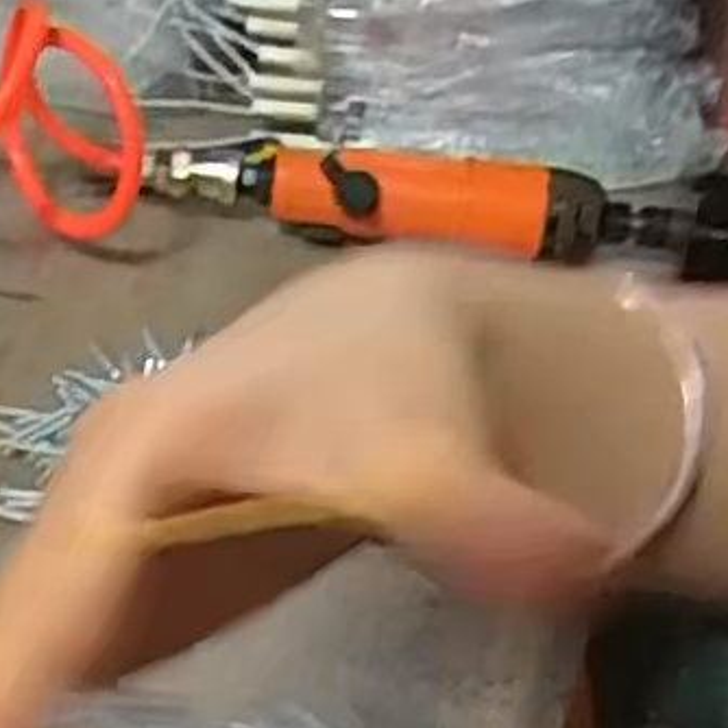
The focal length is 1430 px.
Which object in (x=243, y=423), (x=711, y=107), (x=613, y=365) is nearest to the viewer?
(x=243, y=423)

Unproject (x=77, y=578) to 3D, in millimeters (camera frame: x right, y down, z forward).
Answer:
(-41, 31, 202)

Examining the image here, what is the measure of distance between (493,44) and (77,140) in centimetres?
18.4

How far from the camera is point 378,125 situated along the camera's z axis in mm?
674

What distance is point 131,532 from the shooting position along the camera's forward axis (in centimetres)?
21.0

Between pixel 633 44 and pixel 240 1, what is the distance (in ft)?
0.59

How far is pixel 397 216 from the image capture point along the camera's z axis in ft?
2.03

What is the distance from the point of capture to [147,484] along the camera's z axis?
222mm

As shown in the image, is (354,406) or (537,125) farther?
(537,125)

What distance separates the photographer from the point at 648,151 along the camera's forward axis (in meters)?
0.66

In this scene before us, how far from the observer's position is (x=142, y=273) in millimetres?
606

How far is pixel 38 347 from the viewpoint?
1.797 ft

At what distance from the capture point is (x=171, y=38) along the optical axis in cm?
67.8

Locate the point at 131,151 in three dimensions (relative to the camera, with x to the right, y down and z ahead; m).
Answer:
(-0.091, -0.083, 0.561)

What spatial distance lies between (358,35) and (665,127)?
0.14m

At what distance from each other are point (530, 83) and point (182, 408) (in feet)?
1.47

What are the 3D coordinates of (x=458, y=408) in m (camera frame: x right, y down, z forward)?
(0.016, 0.008, 0.241)

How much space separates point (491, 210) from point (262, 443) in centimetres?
40.7

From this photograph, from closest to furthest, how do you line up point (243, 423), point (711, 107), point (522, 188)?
point (243, 423), point (522, 188), point (711, 107)

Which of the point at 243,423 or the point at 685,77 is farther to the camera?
the point at 685,77

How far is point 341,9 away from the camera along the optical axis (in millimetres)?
646

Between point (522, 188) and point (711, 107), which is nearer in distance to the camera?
point (522, 188)

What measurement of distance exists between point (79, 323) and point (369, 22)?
19.4cm
